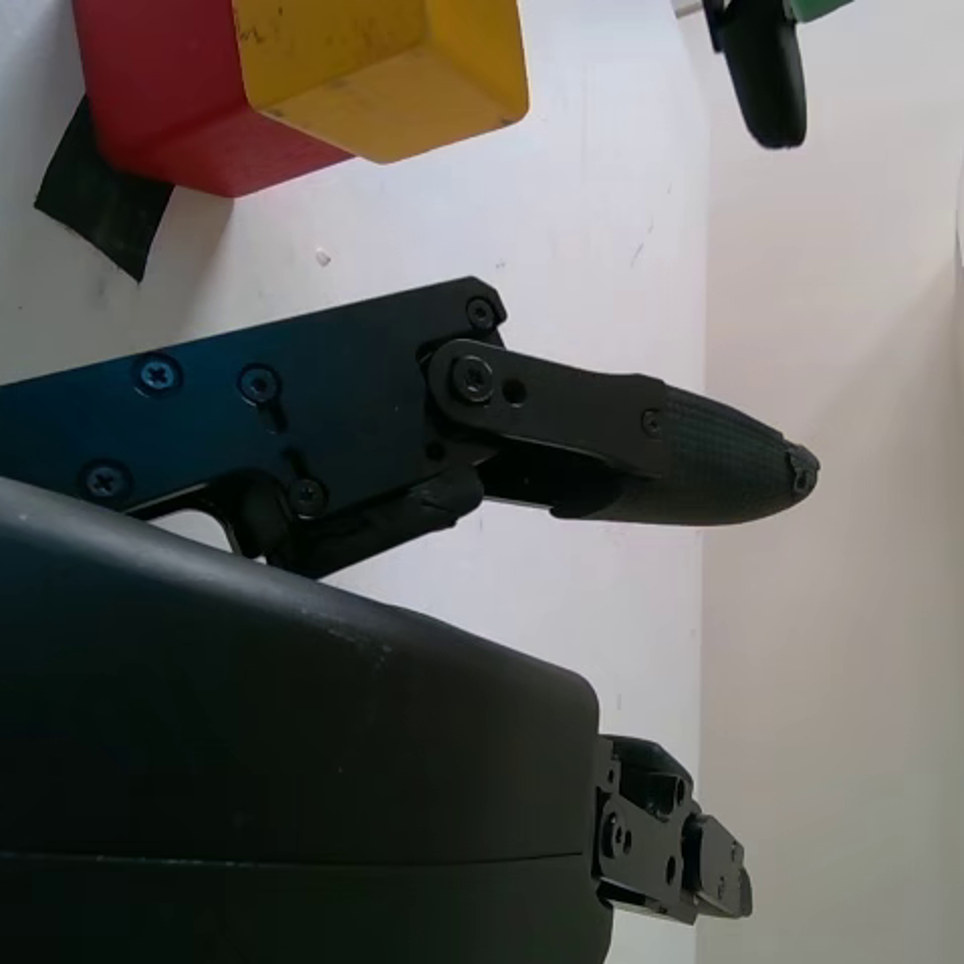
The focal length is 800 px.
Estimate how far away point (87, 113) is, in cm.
19.6
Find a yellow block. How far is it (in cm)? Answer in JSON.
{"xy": [384, 79], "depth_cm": 16.7}
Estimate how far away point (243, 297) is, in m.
0.24
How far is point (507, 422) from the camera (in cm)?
9.5
